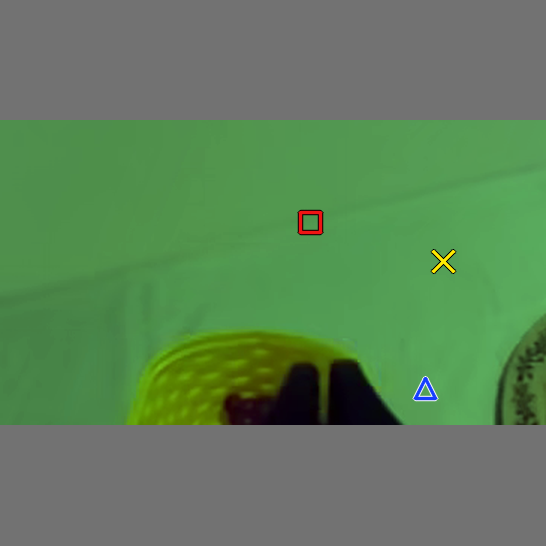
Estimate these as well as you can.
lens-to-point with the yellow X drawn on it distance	63.4cm
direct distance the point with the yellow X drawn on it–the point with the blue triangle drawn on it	16.6cm
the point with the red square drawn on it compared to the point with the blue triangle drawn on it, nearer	The point with the blue triangle drawn on it
